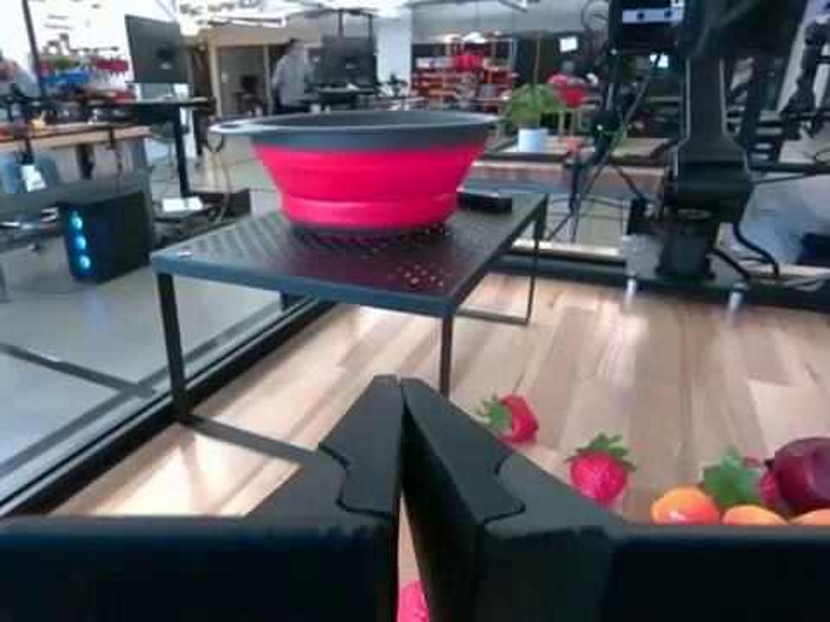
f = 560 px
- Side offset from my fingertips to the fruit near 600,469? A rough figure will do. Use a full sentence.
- Taken left-right from the claw, the fruit near 600,469 is located 147 millimeters to the right.
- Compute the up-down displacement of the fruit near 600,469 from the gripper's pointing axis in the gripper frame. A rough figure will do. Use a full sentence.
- In the wrist camera image, the vertical offset of the fruit near 600,469 from the gripper's pointing line is 154 millimeters down.
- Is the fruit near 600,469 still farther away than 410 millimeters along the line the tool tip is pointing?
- No.
